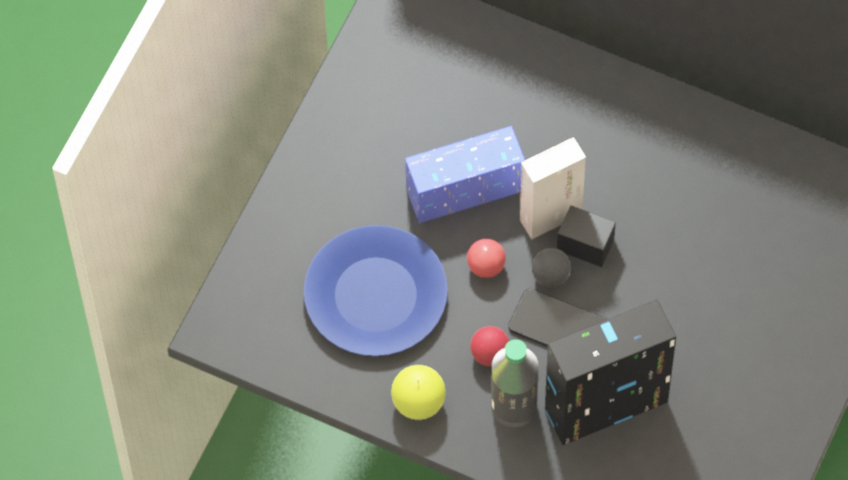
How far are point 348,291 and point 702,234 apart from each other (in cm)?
52.4

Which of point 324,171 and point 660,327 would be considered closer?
point 660,327

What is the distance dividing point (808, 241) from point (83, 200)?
42.84 inches

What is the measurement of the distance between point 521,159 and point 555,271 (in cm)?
17.0

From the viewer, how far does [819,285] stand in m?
5.30

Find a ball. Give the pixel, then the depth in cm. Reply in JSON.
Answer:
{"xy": [486, 258], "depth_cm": 526.6}

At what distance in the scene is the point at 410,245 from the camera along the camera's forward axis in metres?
5.32

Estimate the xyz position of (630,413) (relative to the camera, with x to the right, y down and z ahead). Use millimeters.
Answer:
(293, 247, 5198)

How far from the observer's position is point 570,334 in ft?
16.47

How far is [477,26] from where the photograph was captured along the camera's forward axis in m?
5.49

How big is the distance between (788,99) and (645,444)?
617mm

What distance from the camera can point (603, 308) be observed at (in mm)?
5289

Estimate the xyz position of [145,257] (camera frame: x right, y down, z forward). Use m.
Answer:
(-0.409, 0.026, 5.371)

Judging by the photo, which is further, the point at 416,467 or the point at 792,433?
the point at 416,467

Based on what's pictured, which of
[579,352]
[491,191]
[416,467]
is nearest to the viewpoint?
[579,352]

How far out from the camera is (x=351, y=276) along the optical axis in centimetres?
531.1

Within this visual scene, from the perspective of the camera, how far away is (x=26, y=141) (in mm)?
6452

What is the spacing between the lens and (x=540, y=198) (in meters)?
5.23
